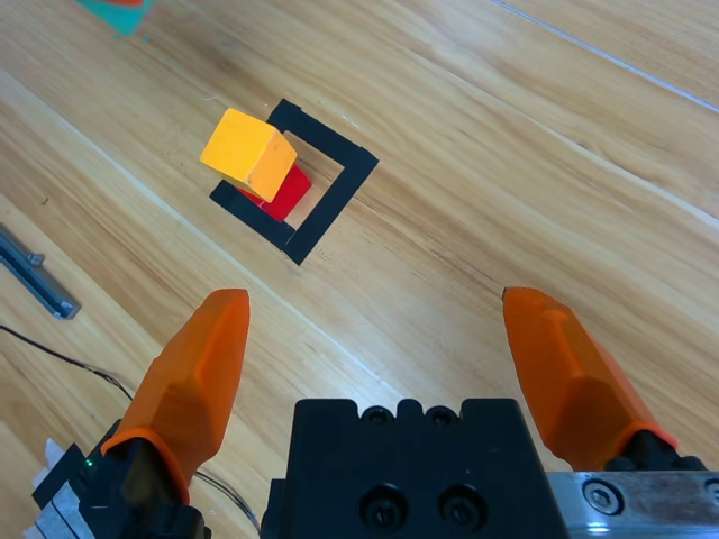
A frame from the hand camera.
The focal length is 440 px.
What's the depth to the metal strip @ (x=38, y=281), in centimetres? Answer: about 37.2 cm
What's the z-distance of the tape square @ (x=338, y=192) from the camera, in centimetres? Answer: about 34.3 cm
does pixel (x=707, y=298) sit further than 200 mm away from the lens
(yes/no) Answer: yes
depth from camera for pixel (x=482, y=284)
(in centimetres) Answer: about 31.1 cm
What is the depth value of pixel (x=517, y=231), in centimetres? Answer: about 31.1 cm
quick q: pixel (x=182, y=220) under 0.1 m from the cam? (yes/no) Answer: no
